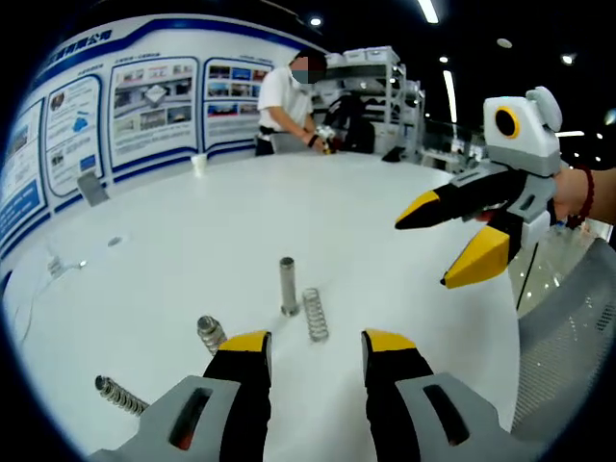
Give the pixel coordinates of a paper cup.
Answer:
(199, 163)

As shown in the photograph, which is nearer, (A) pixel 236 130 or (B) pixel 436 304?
(B) pixel 436 304

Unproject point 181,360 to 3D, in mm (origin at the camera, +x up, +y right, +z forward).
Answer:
(-103, -108, 119)

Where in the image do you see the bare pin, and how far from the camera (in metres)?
(288, 286), 0.161 metres

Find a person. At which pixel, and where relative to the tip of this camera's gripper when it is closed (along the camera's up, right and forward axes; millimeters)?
(288,105), offset (960, -173, 1079)

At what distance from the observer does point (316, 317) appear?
0.167m

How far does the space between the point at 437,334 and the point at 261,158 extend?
1183 mm

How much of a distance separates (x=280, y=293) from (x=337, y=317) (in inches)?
2.51

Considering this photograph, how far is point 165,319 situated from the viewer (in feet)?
0.498

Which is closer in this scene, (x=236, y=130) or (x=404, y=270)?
(x=404, y=270)

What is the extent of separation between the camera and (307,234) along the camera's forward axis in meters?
0.313

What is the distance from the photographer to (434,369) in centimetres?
11.9

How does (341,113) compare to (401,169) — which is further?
(341,113)

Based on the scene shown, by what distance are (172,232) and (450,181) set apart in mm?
415

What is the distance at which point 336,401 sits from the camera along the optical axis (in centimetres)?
10.6

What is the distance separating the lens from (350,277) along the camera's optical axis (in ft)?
0.744

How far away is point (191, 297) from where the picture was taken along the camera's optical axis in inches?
7.23

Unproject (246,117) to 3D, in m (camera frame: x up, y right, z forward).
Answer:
(1.419, -0.792, 2.066)

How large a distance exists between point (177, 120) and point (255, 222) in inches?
78.78

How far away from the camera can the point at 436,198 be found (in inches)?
5.83
